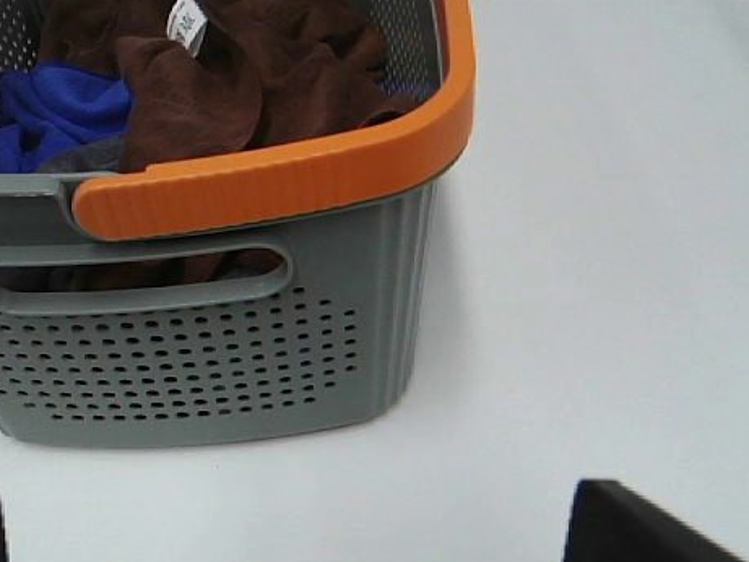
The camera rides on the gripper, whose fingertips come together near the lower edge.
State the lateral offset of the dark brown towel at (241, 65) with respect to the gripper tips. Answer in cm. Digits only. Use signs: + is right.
-1.9

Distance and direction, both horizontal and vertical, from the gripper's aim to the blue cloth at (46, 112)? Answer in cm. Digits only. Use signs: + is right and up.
[-13.1, 2.5]

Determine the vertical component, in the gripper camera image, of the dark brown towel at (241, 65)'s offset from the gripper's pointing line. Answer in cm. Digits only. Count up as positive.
5.1

